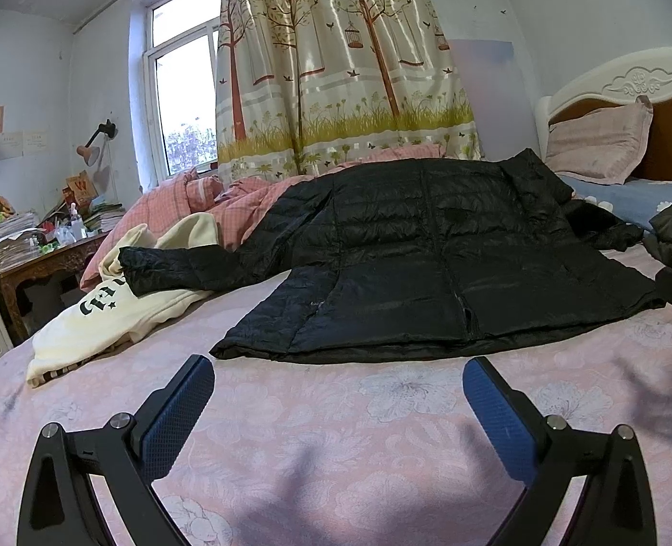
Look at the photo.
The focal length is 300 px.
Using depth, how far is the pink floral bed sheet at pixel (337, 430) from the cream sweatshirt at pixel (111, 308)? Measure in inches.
Around 18.7 inches
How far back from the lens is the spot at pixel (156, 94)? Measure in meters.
Around 1.387 meters
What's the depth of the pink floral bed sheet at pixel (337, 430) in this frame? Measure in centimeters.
Around 20.4 centimeters
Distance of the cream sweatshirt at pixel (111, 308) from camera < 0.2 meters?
No
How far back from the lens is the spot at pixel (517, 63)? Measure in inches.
Around 43.2 inches
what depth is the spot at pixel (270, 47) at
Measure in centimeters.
Around 95.0 centimeters
